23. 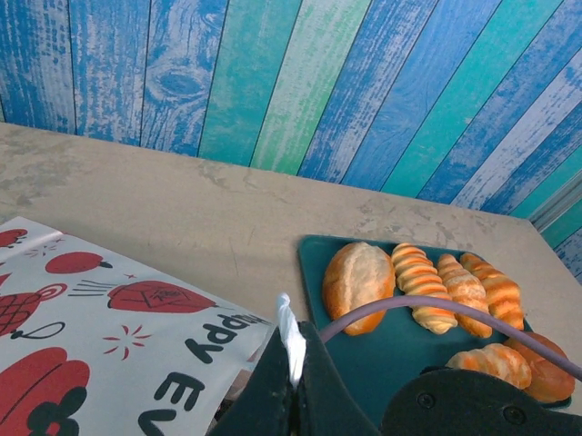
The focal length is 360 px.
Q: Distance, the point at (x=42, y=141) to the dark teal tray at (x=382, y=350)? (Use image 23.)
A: Going straight from the point at (x=42, y=141) to the dark teal tray at (x=382, y=350) covers 55.9 centimeters.
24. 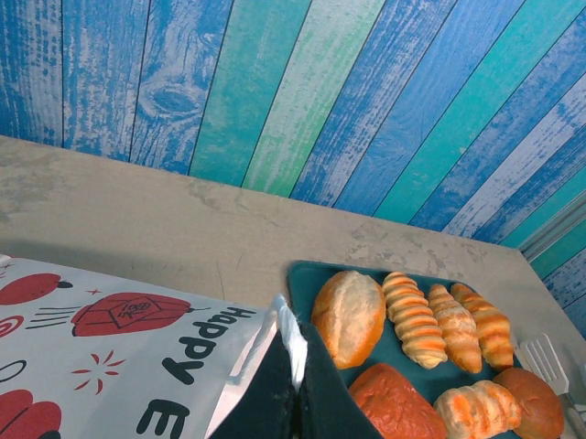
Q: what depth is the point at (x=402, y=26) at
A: In camera coordinates, the point at (x=402, y=26) has a depth of 50.2 centimeters.
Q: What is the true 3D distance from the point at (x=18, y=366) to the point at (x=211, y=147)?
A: The 3D distance between the point at (x=18, y=366) and the point at (x=211, y=147) comes to 47.2 centimeters.
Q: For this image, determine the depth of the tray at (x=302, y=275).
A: The tray at (x=302, y=275) sits 52.7 centimeters from the camera.
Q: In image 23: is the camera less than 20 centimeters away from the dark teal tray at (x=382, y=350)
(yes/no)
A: no
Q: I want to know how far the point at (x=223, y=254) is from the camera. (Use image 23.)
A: Relative to the camera, the point at (x=223, y=254) sits at a depth of 48.0 centimeters.
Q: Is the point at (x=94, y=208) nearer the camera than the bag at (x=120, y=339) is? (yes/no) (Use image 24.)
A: no
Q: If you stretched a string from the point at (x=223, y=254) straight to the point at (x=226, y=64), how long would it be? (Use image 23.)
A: Going straight from the point at (x=223, y=254) to the point at (x=226, y=64) covers 28.3 centimeters.
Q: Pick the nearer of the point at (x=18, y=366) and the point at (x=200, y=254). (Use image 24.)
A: Checking the point at (x=18, y=366) against the point at (x=200, y=254), the one with less depth is the point at (x=18, y=366).
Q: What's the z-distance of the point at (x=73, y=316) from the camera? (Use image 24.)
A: Measured from the camera, the point at (x=73, y=316) is 18.5 centimeters away.
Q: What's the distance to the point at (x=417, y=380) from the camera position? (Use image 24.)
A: The distance between the lens and the point at (x=417, y=380) is 47.3 centimeters.
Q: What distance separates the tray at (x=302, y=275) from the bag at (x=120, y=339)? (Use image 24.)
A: The Euclidean distance from the tray at (x=302, y=275) to the bag at (x=120, y=339) measures 36.7 centimeters.
